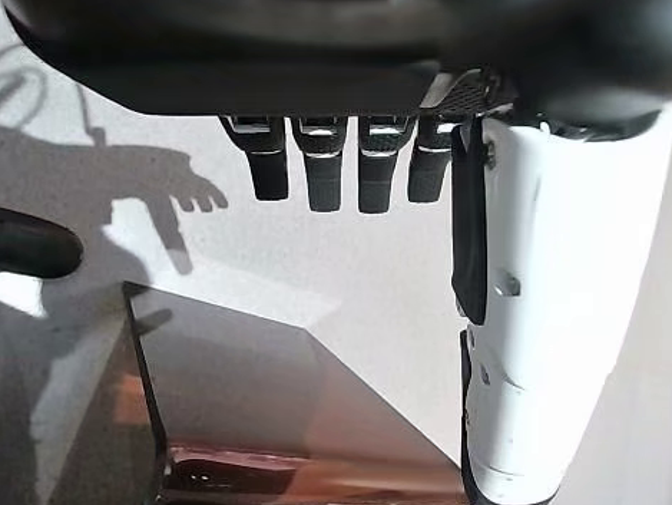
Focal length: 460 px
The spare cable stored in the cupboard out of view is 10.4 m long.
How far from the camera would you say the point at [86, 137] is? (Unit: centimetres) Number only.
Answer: 59.3
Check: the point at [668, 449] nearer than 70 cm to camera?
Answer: Nope
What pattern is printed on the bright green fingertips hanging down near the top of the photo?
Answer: The fingertips are not green; they are black and have no printed pattern.
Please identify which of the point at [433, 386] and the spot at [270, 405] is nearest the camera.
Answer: spot at [270, 405]
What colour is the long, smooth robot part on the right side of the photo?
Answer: White
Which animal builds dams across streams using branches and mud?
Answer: The beaver
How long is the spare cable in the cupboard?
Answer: The spare cable is 10.4 m long.
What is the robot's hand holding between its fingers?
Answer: Nothing
